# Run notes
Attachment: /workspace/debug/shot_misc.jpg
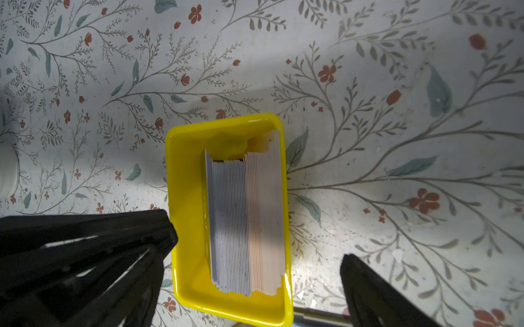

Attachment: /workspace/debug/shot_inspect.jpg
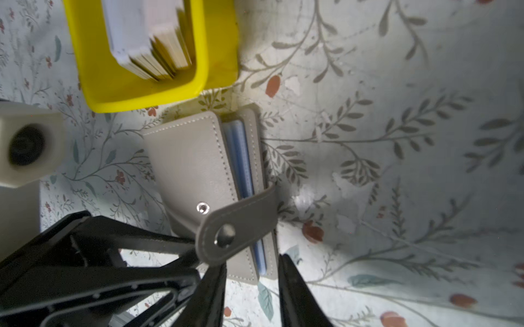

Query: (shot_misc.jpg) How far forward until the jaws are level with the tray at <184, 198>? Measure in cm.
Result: 5.8
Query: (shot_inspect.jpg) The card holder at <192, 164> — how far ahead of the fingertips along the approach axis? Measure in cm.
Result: 3.7
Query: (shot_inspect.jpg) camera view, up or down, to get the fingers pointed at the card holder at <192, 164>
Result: up
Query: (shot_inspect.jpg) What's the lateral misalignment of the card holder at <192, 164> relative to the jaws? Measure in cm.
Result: 3.5 to the left
